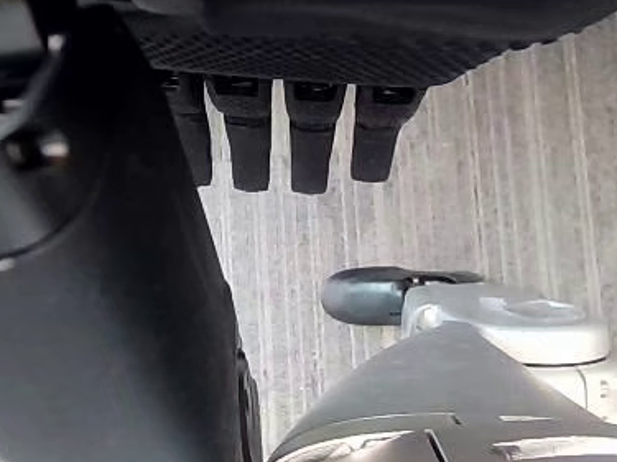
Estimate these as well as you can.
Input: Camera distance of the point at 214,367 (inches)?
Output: 2.7 inches
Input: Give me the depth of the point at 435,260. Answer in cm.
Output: 58.5 centimetres
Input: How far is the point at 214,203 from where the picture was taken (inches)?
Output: 25.1 inches
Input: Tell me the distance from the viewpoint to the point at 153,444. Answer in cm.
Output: 6.4 centimetres
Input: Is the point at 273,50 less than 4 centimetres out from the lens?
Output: No
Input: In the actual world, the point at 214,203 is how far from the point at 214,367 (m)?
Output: 0.581 metres
